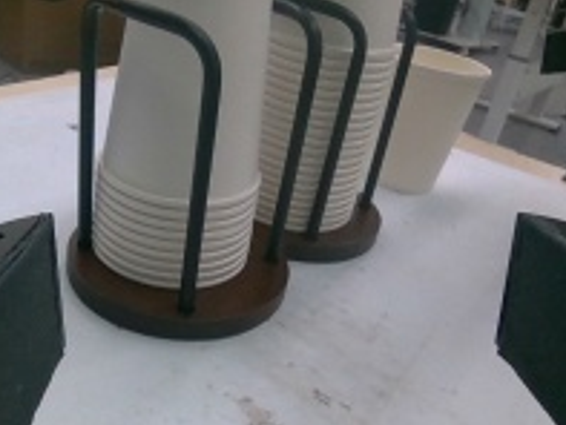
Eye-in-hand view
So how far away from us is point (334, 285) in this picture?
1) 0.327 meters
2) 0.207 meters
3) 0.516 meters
1)
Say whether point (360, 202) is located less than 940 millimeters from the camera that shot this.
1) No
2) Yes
2)
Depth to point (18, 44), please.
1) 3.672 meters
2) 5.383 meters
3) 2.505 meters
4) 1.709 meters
3)
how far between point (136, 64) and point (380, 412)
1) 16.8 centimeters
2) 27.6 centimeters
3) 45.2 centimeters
1)
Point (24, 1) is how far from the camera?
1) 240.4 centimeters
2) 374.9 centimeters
1)
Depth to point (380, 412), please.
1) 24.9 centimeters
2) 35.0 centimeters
1)
